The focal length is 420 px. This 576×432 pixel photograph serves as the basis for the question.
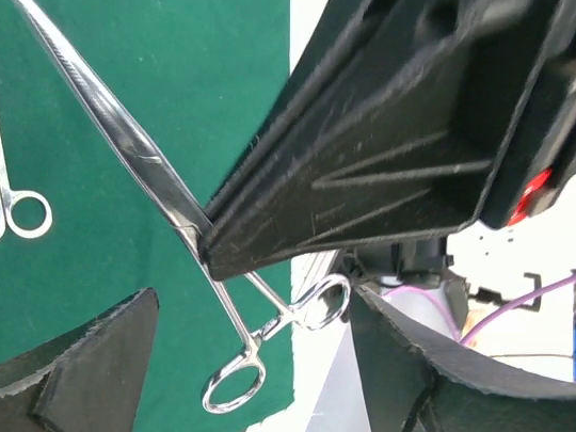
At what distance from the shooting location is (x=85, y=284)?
278 millimetres

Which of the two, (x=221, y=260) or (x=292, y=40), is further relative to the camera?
(x=292, y=40)

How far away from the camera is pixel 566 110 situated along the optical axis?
0.09 m

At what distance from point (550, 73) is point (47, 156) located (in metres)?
0.27

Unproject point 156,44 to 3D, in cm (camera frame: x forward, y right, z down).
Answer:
(33.4, -10.7, -13.9)

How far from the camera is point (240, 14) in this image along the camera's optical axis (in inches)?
16.50

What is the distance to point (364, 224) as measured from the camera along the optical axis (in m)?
0.12

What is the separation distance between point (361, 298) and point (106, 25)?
0.28m

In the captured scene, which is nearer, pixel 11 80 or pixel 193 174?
pixel 11 80

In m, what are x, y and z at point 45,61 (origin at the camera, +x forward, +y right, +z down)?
(0.263, -0.156, -0.100)

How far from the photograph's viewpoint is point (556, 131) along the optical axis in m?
0.10

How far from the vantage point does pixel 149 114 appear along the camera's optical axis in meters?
0.33

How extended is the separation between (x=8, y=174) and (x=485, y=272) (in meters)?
0.45

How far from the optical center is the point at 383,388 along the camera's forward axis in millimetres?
105

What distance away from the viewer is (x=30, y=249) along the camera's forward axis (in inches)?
9.86

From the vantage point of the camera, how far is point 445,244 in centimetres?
48.0

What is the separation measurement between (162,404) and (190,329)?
2.44 inches

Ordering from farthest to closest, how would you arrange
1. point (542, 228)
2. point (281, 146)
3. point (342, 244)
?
point (542, 228) > point (342, 244) > point (281, 146)

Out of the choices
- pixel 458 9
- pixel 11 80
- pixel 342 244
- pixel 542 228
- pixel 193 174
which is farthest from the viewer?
pixel 542 228

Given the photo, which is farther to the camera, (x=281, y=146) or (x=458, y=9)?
(x=281, y=146)

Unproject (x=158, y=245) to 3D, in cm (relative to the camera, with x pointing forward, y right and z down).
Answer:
(32.7, -10.3, 2.4)

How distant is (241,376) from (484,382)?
0.36m

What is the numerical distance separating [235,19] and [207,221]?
0.36 m
